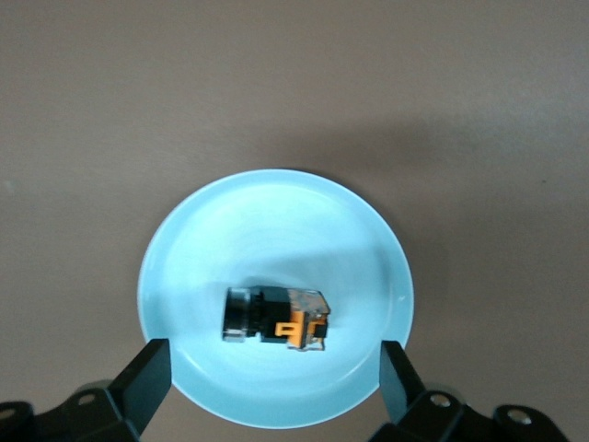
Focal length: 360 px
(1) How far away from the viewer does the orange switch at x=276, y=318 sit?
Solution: Approx. 0.221 meters.
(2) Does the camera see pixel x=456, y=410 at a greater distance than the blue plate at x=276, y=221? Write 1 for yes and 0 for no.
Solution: 0
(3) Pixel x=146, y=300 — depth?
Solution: Approx. 0.242 meters.
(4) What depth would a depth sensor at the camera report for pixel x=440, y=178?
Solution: Approx. 0.242 meters.
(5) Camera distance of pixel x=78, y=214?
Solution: Approx. 0.248 meters.
